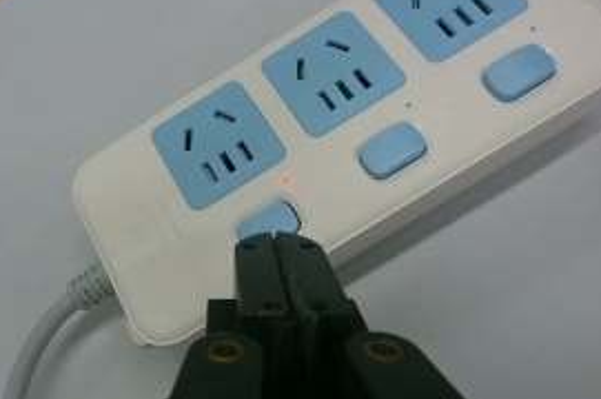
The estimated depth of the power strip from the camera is 14 centimeters.
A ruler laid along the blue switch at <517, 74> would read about 2 centimeters.
